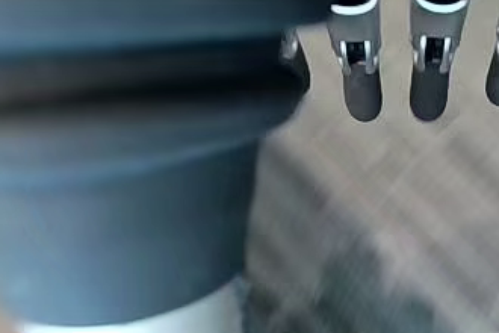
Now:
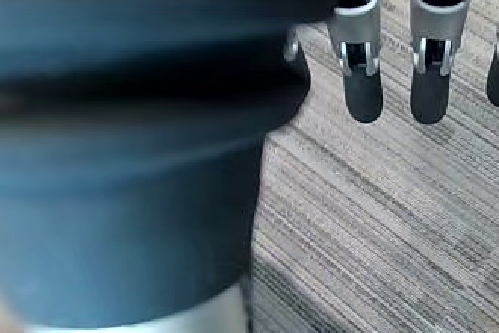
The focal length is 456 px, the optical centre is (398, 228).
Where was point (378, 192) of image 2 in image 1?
hidden
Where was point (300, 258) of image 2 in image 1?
hidden
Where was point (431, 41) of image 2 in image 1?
on the gripper
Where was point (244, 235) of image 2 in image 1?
on the gripper
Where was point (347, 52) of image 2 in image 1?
on the gripper
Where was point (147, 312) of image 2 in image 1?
on the gripper
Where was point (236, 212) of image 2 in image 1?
on the gripper
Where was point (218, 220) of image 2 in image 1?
on the gripper
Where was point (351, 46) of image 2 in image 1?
on the gripper
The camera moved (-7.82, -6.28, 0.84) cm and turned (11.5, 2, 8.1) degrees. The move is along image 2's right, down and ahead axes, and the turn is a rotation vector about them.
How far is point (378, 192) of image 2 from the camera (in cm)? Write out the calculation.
Match in image 1: hidden, so can't triangulate
Depth by eye ≈ 63.5 cm
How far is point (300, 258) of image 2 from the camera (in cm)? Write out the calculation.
Match in image 1: hidden, so can't triangulate
Depth by eye ≈ 65.2 cm
